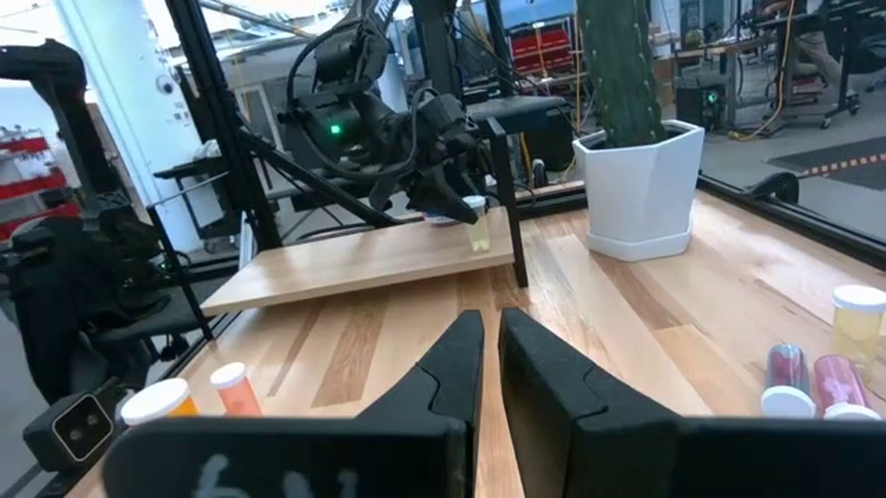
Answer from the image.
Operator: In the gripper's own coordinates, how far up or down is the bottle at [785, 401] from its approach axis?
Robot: Down: 5.2 in.
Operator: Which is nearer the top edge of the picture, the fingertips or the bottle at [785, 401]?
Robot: The fingertips.
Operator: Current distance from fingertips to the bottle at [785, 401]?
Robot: ~10.9 in.
